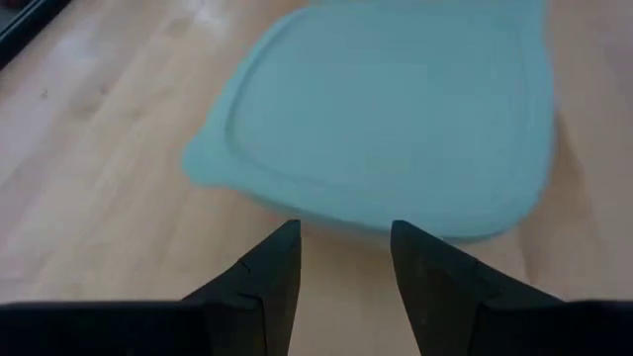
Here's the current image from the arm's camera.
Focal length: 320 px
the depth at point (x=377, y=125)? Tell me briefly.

16.8 centimetres, roughly.

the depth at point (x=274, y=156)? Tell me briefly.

15.8 centimetres, roughly.

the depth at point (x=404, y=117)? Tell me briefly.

17.0 centimetres, roughly.

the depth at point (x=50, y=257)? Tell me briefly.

22.4 centimetres, roughly.

